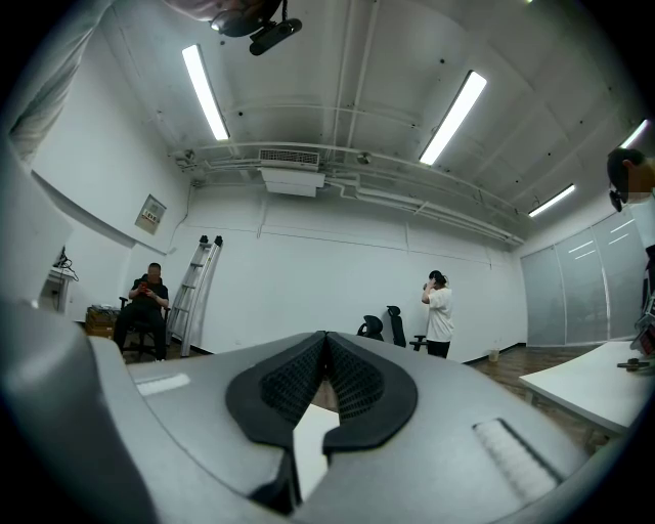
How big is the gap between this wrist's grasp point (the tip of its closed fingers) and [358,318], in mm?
8425

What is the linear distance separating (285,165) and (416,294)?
10275 millimetres

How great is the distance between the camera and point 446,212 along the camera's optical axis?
8.146 metres

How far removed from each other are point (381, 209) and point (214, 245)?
35.436 feet

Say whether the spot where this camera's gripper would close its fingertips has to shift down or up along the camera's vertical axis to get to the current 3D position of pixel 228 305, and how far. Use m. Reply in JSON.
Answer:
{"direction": "down", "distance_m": 2.563}

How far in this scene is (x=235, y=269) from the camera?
27.065 ft

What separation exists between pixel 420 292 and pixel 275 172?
1068.3 centimetres

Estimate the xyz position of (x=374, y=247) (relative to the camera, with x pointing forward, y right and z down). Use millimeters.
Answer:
(9094, 2933, -647)

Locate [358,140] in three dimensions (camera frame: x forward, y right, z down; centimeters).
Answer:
(762.4, 192.4, -671.9)

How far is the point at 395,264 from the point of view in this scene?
8822mm

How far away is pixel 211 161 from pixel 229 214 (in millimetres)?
3836

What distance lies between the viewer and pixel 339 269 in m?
8.557

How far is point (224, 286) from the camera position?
25.958 feet

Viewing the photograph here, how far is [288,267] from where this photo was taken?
27.749ft

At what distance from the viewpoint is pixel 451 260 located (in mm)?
9115

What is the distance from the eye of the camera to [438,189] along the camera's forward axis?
8.988 m

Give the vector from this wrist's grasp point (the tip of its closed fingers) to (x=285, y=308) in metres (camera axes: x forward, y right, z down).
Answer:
(7.627, -2.071, 2.575)

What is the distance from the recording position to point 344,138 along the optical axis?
7502 mm

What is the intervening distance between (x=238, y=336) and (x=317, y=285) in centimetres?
503.9

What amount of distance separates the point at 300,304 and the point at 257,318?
94.52 inches

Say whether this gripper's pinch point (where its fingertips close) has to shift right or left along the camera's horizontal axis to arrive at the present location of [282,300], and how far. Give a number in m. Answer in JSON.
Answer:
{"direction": "left", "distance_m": 2.201}

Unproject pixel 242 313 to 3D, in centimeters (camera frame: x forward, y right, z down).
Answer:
(749.9, -442.7, 297.8)
